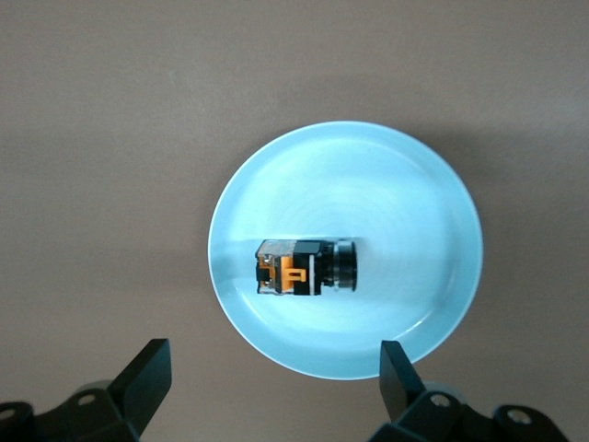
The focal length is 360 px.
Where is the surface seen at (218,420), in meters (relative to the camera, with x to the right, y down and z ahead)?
(-0.069, 0.170, 0.309)

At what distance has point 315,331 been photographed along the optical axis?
275 millimetres

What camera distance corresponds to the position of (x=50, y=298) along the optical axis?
0.972 feet

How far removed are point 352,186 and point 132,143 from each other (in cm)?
16.2

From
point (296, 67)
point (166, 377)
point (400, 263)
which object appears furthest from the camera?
point (400, 263)

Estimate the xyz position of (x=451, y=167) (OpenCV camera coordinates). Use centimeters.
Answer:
(10.5, -3.9, 24.2)

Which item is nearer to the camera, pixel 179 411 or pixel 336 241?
pixel 336 241

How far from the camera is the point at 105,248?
11.03 inches

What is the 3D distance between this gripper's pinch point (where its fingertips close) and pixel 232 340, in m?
0.135

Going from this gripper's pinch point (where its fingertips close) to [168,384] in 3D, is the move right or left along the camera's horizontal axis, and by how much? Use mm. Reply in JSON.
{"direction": "left", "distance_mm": 44}

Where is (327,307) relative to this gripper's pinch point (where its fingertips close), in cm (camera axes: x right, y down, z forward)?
(3.3, 0.0, 10.5)

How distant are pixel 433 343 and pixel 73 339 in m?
0.294

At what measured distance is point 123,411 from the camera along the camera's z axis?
0.110m

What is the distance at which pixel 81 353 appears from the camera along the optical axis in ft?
1.004

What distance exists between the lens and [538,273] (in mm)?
253

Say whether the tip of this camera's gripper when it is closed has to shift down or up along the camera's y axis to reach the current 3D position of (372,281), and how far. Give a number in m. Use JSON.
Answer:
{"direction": "up", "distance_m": 0.021}

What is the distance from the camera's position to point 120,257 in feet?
0.921

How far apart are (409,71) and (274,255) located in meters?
0.148

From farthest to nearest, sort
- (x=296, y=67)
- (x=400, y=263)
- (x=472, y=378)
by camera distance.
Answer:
(x=472, y=378) > (x=400, y=263) > (x=296, y=67)

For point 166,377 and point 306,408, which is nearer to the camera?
point 166,377

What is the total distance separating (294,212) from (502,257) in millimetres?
152

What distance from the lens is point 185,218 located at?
10.56 inches

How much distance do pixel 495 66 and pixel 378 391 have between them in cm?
25.1

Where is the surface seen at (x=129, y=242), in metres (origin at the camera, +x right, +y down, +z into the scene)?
(-0.131, 0.014, 0.277)

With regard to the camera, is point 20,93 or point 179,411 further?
point 179,411

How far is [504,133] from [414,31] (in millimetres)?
88

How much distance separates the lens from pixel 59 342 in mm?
306
